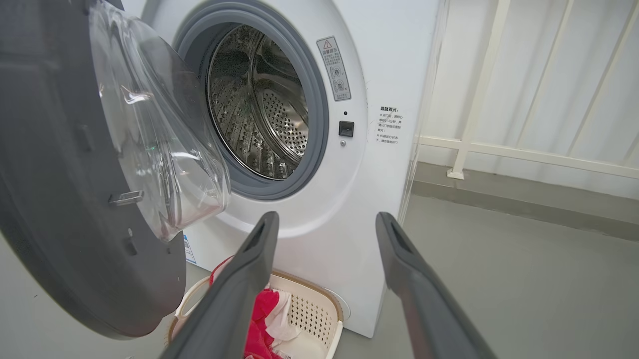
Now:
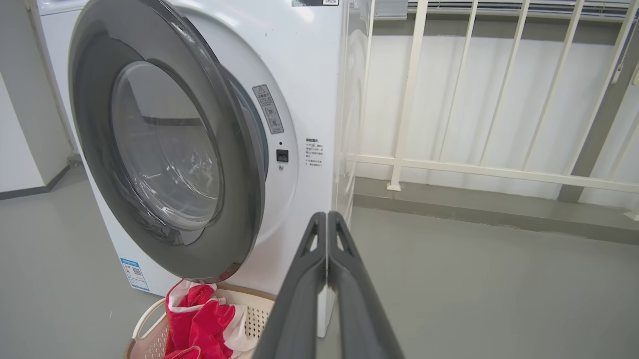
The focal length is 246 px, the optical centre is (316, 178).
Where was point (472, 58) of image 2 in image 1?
[571, 26]
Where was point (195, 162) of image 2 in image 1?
[245, 136]
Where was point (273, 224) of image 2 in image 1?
[328, 209]
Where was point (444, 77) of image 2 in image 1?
[532, 45]
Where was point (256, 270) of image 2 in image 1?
[302, 257]
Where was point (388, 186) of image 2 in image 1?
[449, 173]
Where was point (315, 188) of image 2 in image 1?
[385, 172]
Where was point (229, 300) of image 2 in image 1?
[273, 285]
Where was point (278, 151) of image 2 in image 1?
[342, 123]
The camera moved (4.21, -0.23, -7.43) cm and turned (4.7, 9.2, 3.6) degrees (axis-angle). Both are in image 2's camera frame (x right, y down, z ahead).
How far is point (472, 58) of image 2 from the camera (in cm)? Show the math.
In image 1: (571, 26)
Lens distortion: too large to triangulate
Depth: about 103.3 cm
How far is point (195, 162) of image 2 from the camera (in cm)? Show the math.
In image 1: (245, 136)
Lens distortion: small
With the camera's turn undone = (245, 136) rotated by (-4.7, -9.2, -3.6) degrees = (199, 161)
Parallax in x = 199 - 195 = 4 px, too small to triangulate
Depth: about 51.3 cm
